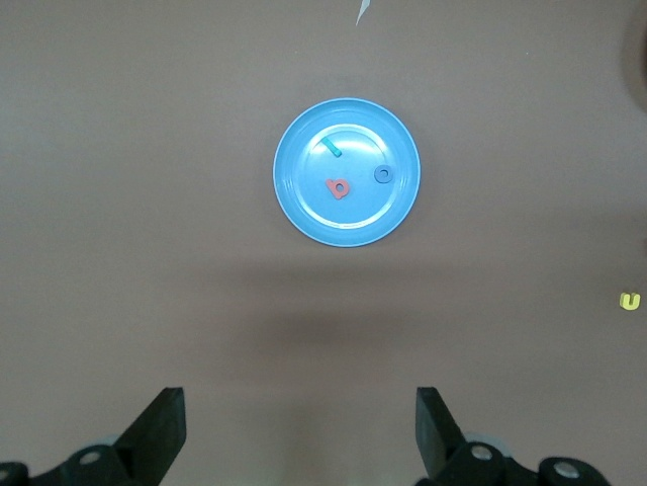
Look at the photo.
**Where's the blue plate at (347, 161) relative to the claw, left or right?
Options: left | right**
right

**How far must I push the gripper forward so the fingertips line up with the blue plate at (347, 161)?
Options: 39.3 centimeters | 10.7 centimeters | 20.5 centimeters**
39.3 centimeters

